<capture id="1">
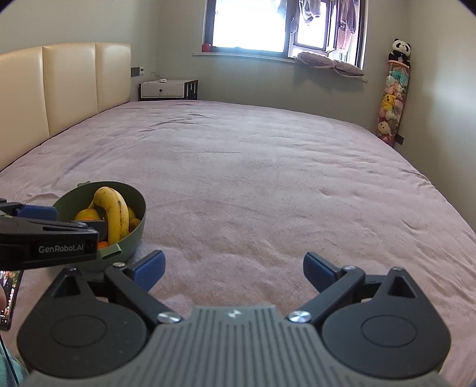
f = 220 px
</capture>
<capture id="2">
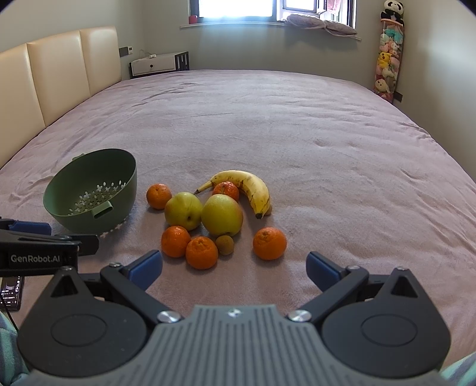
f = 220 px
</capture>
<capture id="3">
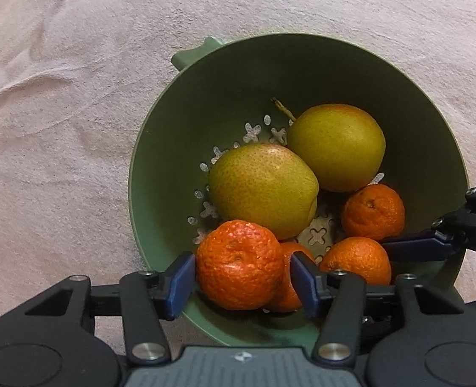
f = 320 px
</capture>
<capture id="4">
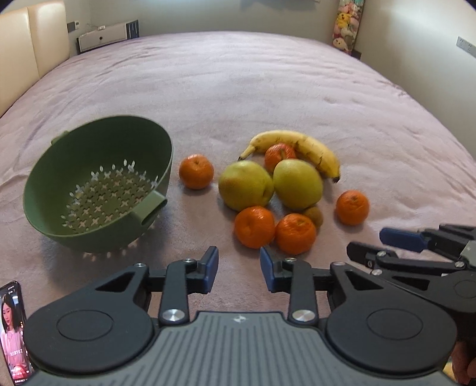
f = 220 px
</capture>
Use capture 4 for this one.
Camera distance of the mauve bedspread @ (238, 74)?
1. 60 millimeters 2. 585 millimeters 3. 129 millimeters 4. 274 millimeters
2. 585 millimeters
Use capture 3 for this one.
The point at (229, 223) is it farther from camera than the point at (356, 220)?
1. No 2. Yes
1. No
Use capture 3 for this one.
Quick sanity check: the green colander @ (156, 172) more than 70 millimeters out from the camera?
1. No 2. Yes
2. Yes
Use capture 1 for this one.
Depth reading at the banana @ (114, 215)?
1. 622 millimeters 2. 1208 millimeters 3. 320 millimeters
3. 320 millimeters
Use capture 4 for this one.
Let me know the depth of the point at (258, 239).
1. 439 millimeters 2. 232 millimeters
2. 232 millimeters
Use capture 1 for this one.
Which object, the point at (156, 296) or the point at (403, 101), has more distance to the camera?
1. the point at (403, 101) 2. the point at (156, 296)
1. the point at (403, 101)
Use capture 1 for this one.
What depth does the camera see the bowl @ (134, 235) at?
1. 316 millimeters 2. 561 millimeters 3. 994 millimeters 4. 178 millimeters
1. 316 millimeters
